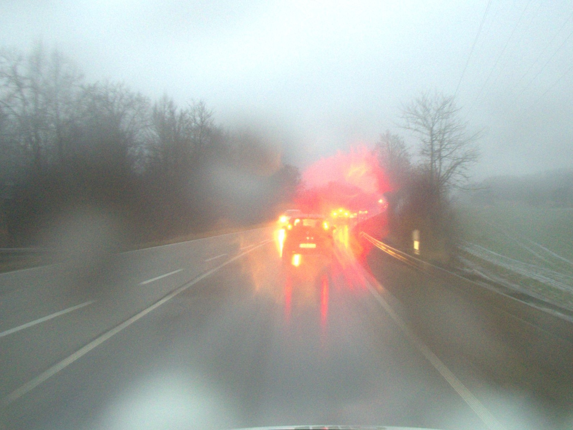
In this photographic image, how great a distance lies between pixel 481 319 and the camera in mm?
8370

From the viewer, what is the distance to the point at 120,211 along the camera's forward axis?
30857 millimetres

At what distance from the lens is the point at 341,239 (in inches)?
679

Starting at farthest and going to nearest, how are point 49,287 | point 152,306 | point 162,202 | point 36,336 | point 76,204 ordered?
point 162,202 → point 76,204 → point 49,287 → point 152,306 → point 36,336

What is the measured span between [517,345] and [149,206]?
98.9 feet

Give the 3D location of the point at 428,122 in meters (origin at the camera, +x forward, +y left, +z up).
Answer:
(28.72, -7.12, 4.44)

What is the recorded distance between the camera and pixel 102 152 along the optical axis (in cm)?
3208

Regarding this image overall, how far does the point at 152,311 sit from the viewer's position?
8.97 meters

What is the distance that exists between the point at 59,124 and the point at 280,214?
95.7ft

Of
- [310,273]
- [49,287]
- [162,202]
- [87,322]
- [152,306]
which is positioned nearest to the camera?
[87,322]

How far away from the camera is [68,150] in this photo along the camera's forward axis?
40514 millimetres

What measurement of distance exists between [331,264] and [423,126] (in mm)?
15153

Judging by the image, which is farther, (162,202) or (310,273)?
(162,202)

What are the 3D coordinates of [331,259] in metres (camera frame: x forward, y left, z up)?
(17.30, -1.34, -1.28)

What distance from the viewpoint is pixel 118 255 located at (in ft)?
67.9

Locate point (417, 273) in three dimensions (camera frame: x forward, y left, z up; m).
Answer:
(13.20, -3.02, -1.29)

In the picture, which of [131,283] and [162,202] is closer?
[131,283]

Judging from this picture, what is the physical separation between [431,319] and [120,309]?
4.87 m

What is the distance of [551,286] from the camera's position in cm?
3149

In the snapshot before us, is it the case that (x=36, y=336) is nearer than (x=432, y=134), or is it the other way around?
(x=36, y=336)

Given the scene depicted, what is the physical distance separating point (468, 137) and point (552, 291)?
9.92m

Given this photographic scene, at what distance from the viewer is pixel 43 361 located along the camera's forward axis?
20.0 ft

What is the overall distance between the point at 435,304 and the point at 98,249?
1493 cm
